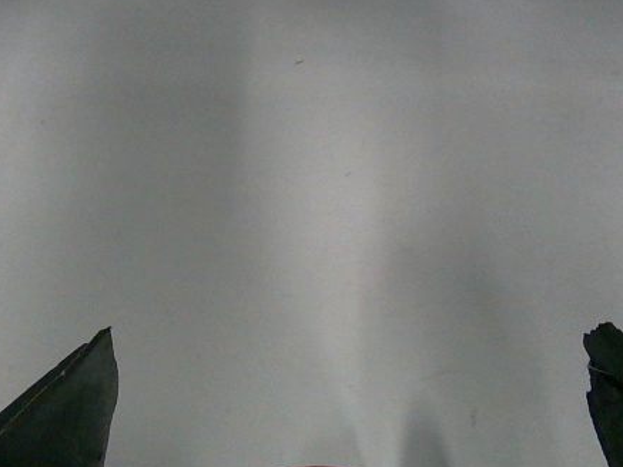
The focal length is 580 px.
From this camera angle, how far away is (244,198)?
0.177m

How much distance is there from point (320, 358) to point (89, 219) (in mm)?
83

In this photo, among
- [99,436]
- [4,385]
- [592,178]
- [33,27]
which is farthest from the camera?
[33,27]

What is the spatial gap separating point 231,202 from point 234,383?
56mm

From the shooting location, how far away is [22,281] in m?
0.165

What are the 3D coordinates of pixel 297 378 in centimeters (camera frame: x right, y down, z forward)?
(-0.4, 3.8, 15.0)

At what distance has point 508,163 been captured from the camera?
0.183m

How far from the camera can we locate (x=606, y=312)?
14.4 centimetres

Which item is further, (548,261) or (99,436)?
(548,261)

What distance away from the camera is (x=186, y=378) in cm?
15.0

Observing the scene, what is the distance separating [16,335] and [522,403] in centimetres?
13.7

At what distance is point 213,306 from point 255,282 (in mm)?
14

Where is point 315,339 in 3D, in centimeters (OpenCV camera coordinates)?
(0.1, 2.9, 15.5)

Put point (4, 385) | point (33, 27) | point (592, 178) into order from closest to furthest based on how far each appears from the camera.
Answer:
1. point (4, 385)
2. point (592, 178)
3. point (33, 27)

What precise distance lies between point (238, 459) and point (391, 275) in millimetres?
64

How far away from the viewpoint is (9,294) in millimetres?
163

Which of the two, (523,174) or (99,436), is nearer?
(99,436)

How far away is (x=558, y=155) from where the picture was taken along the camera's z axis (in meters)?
0.185

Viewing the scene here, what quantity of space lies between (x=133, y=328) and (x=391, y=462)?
7.7 centimetres

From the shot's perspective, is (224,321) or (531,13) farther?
(531,13)

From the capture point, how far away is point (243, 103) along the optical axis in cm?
19.6

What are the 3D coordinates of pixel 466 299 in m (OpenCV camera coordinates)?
(0.043, 0.018, 0.160)

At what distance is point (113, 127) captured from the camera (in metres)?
0.192
